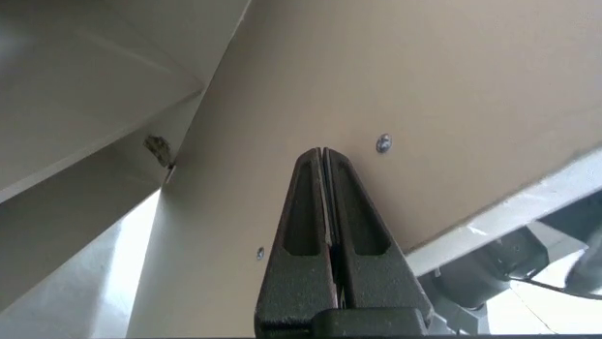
What's nearer the camera in this picture, the point at (99,180) or the point at (147,67)?

the point at (147,67)

What depth does the camera see the point at (169,40) at?

around 46.3 centimetres

For this image, is the camera closer to the point at (26,275) or not, when compared with the point at (57,73)? Yes or no?

no

